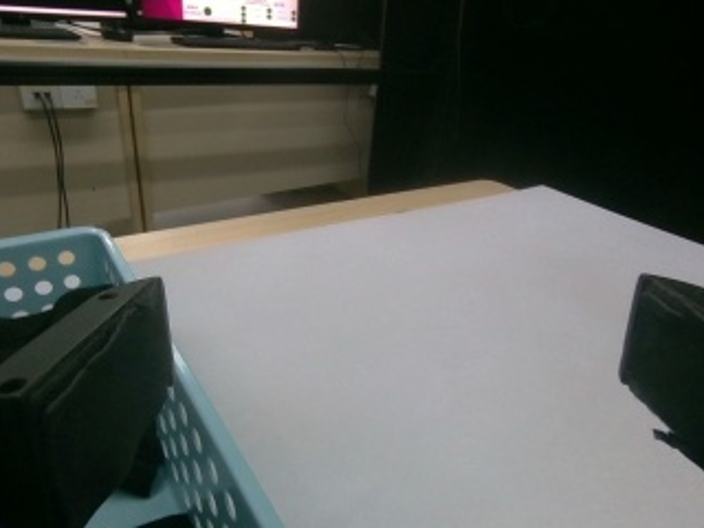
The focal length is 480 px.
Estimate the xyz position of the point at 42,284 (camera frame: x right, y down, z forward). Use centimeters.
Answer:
(-17.9, 1.2, 27.3)

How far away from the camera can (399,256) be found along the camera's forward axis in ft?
1.574

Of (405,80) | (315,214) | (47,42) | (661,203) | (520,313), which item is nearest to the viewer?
(520,313)

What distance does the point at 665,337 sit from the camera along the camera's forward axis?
79mm

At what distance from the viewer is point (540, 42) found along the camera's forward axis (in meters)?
1.239

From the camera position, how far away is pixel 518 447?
277mm

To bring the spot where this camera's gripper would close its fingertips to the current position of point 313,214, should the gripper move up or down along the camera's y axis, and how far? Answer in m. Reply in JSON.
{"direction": "up", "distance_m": 0.070}

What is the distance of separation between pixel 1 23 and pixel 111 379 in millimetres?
1830

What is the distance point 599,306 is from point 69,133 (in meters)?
1.360

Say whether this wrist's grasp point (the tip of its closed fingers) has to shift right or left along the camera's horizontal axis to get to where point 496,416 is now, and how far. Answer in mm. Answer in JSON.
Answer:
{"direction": "right", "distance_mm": 81}

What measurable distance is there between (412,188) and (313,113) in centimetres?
45.6

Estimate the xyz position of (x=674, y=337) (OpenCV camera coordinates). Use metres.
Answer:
(0.052, 0.012, 0.077)

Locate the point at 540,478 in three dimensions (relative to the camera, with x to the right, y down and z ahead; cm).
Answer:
(10.2, 11.7, 25.9)

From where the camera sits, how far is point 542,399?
1.035 ft

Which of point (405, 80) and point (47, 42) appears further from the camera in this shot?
point (405, 80)

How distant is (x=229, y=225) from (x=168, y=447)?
37.0cm

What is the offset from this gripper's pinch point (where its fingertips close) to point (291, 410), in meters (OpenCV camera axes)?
(-0.045, 0.079, 0.170)

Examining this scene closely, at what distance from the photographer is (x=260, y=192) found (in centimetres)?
175.1

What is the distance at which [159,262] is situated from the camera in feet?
1.384

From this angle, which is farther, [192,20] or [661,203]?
[192,20]

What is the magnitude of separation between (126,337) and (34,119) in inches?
56.49

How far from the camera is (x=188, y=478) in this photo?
19.0 centimetres

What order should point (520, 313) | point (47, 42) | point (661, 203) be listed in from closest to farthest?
point (520, 313)
point (661, 203)
point (47, 42)

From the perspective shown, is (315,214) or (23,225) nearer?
(315,214)

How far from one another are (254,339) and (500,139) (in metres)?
1.300

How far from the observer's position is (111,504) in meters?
0.215

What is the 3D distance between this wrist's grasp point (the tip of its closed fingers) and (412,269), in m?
0.350
